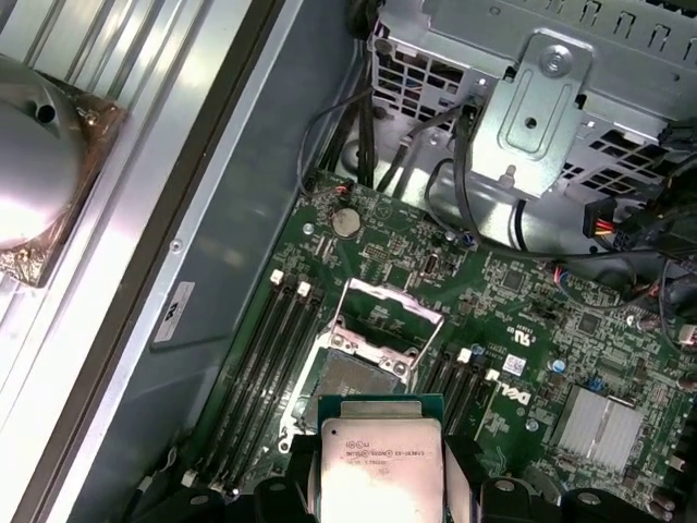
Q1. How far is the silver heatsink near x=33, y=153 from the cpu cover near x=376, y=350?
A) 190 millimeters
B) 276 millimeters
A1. B) 276 millimeters

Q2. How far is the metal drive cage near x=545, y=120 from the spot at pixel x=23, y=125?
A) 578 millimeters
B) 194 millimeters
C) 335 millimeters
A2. C) 335 millimeters

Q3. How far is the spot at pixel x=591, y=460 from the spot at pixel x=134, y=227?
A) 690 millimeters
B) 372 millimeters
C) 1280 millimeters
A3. B) 372 millimeters

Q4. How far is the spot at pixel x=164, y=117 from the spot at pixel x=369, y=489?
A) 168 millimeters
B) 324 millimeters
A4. B) 324 millimeters

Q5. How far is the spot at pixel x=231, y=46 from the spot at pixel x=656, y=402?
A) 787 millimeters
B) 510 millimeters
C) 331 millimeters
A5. C) 331 millimeters

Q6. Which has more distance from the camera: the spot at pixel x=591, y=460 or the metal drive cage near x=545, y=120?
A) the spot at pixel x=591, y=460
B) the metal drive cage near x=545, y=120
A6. A) the spot at pixel x=591, y=460

